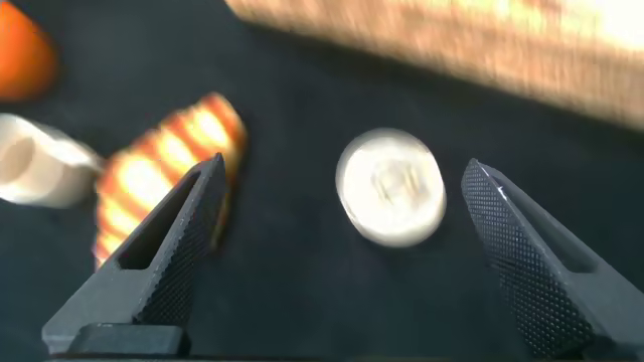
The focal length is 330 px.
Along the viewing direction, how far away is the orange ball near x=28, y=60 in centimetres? 25.8 cm
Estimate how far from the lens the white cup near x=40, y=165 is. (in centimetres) 22.7 cm
